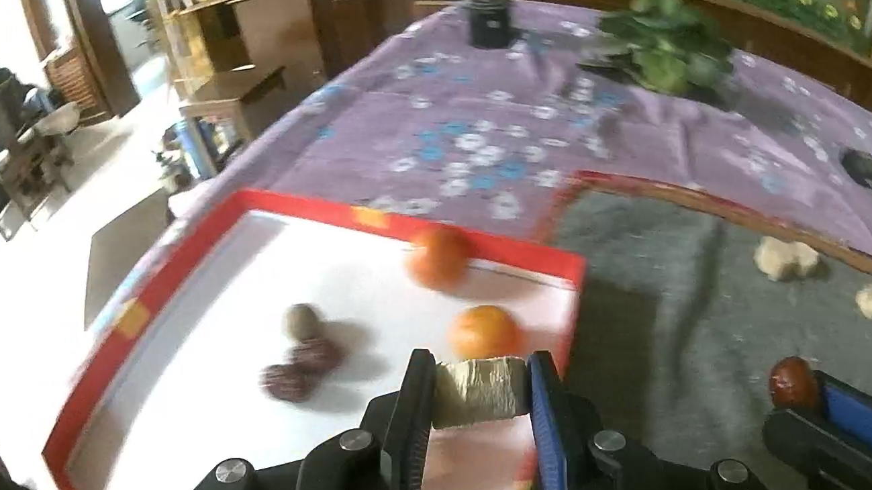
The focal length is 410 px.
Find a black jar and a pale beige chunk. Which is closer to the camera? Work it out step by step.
Black jar: pixel (491, 22), depth ≈ 46.6 cm
Pale beige chunk: pixel (480, 390), depth ≈ 10.7 cm
Compare the depths: 10.7 < 46.6
Closer: pale beige chunk
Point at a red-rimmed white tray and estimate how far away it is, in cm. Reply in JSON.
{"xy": [323, 210], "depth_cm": 26.8}
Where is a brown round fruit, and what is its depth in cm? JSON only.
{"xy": [299, 323], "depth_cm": 20.3}
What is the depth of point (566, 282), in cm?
23.4
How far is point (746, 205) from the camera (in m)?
0.287
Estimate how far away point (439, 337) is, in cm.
21.7
